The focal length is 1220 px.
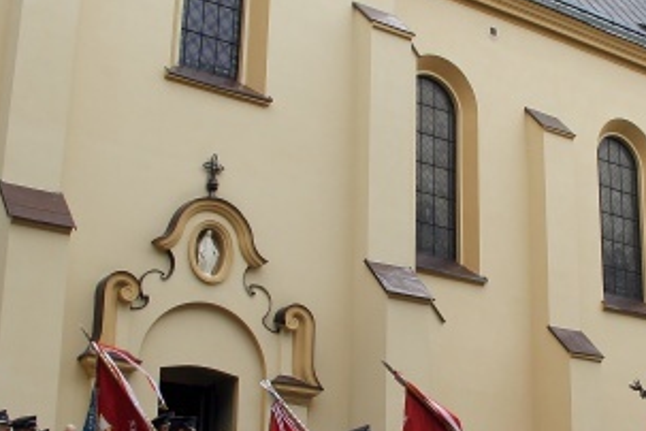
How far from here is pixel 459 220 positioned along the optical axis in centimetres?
2194

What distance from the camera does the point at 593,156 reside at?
78.8 feet

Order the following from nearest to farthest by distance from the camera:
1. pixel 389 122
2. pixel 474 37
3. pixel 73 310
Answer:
pixel 73 310 → pixel 389 122 → pixel 474 37

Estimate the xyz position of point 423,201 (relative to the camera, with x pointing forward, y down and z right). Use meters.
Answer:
(21.67, -0.25, 1.79)

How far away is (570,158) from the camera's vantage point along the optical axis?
22.8 m

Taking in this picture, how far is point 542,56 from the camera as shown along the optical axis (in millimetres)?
23890

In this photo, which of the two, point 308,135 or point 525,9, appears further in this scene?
point 525,9

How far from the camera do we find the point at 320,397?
1739 centimetres

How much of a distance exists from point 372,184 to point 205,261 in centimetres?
292

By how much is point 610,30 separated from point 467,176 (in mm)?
5381

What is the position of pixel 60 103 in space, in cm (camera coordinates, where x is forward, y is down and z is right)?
(1625, -143, -335)

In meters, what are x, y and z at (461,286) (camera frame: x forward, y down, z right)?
(20.87, 1.23, 2.39)

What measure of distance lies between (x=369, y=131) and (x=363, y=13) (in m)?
2.07

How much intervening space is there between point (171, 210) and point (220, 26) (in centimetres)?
339

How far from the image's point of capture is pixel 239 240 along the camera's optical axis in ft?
57.0

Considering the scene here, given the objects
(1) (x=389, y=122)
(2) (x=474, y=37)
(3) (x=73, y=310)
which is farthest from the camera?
(2) (x=474, y=37)

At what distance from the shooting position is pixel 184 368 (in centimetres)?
1688

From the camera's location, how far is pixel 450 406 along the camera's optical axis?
20.1 metres

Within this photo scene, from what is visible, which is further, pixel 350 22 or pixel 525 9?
pixel 525 9

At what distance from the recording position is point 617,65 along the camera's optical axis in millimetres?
25266

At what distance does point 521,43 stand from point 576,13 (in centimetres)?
172

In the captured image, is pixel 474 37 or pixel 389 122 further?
pixel 474 37

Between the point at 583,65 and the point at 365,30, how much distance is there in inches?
273
